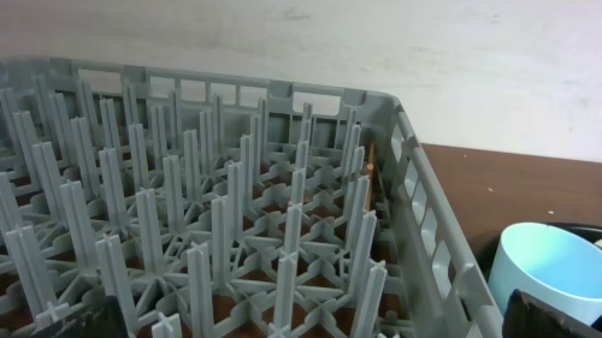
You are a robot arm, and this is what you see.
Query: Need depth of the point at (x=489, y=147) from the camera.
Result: Roughly 62.6cm from the viewpoint.
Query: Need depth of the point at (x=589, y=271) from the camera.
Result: Roughly 26.6cm from the viewpoint.
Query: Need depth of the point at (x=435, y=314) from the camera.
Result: Roughly 24.9cm from the viewpoint.
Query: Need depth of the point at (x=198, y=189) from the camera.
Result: Roughly 40.2cm from the viewpoint.
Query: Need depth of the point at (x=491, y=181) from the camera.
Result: Roughly 53.1cm from the viewpoint.
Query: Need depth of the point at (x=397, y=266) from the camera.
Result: Roughly 33.8cm from the viewpoint.
